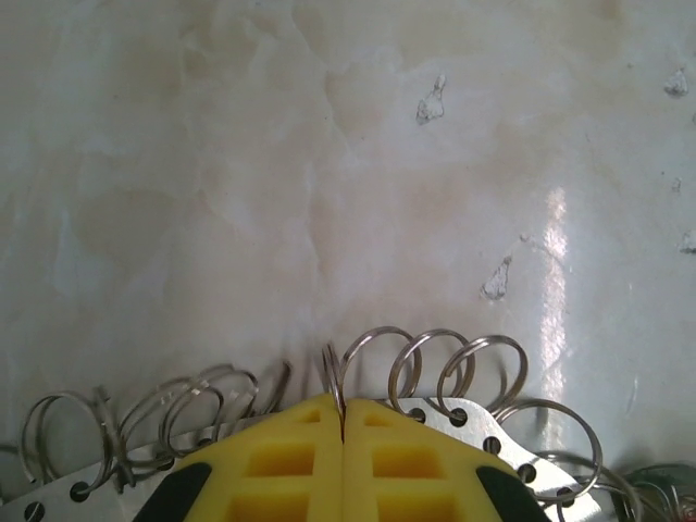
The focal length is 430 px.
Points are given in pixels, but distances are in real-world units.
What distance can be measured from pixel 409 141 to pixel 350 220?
0.03 meters

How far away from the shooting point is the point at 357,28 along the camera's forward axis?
124 millimetres

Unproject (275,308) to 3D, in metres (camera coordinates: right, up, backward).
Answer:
(-0.016, -0.011, -0.107)

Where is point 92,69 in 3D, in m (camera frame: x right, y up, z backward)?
(-0.070, 0.055, -0.119)

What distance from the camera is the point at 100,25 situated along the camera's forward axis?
12.2 centimetres

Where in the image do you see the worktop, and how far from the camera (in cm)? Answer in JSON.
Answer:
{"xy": [326, 163], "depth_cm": 11.5}

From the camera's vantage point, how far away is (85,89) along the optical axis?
0.386ft

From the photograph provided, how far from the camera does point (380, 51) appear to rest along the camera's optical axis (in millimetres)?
122

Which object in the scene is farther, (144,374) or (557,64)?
(557,64)

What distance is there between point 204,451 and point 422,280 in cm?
6.4

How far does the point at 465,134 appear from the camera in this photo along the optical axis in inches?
4.63

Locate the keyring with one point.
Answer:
[444,375]

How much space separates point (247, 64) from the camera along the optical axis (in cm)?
12.0

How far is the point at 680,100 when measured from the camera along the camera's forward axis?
4.78 inches

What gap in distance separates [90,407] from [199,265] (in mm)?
42

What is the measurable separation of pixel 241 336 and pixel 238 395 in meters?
0.01

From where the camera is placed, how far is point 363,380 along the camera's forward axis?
0.10 m
